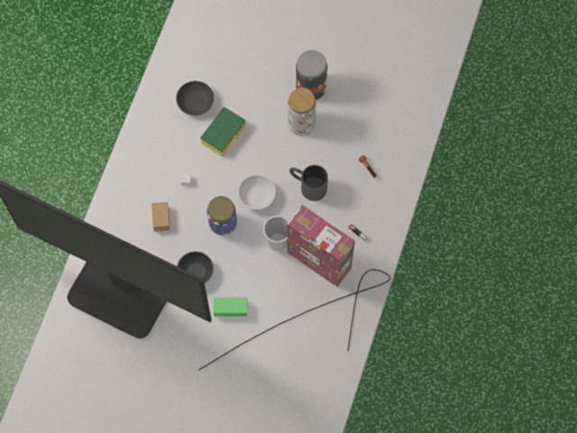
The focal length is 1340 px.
The depth at the box at (319, 245) is 301 cm.
The bowl at (195, 97) has a depth from the camera of 336 cm.
From the camera's viewpoint, the closer of the monitor at (121, 264) and the point at (46, 295) is the monitor at (121, 264).
